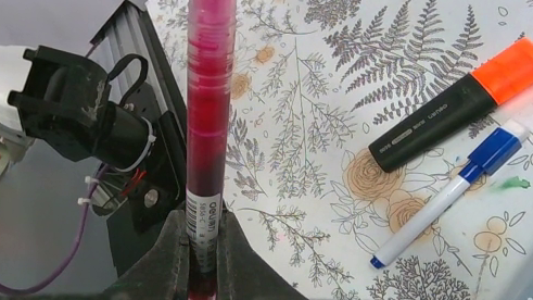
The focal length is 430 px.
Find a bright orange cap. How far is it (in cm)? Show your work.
Position in the image: (517, 67)
Edges: (501, 51), (526, 87)
Apparent size = sqrt((526 - 501)^2 + (87 - 51)^2) = 44 px
Physical size: about 2.5 cm
Distance = focal length * physical size / apparent size = 430 * 2.5 / 44 = 24.4 cm
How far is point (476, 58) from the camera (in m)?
0.268
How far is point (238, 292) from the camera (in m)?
0.080
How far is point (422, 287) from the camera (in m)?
0.238
